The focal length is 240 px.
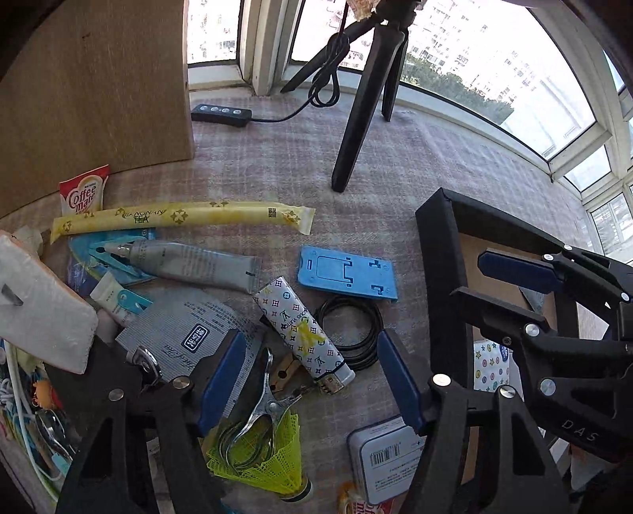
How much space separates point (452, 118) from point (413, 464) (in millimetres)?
484

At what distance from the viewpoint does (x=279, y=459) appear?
3.79 inches

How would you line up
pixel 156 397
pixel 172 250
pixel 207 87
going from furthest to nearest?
pixel 207 87, pixel 172 250, pixel 156 397

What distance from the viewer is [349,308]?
181 mm

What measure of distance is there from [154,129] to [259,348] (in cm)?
19.8

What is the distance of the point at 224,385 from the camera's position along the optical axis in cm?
8.3

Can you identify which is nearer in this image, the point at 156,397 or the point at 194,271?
the point at 156,397

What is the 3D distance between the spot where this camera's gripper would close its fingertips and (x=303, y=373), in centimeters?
4.5

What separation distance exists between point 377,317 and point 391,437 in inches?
3.61

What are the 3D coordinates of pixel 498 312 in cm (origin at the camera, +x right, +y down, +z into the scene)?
(8.5, 2.0, 8.5)

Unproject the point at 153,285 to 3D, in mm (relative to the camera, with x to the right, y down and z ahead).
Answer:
(-117, 13, 151)

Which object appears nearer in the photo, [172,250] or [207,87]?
[172,250]

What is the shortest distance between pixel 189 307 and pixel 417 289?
0.181 meters

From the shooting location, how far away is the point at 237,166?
199 millimetres

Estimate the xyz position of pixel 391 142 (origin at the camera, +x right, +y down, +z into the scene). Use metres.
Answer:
(0.096, -0.153, 0.257)

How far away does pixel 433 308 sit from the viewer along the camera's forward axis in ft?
0.620

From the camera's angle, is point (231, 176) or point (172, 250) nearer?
point (172, 250)

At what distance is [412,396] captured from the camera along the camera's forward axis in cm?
7.0

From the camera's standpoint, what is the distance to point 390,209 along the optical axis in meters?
0.220

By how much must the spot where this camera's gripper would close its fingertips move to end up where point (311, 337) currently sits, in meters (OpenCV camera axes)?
(-0.001, 0.007, 0.011)

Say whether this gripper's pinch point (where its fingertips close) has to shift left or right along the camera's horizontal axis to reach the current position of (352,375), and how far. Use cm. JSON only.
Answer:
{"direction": "right", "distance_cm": 2.6}

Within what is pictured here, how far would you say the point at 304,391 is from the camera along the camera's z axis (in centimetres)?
15.0

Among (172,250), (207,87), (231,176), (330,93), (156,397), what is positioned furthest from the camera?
(330,93)

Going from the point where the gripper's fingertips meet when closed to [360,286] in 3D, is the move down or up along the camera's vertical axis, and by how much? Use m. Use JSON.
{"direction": "up", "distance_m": 0.022}

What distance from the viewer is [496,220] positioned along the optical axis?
0.203 metres

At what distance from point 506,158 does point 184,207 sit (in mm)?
587

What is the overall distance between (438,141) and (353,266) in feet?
0.867
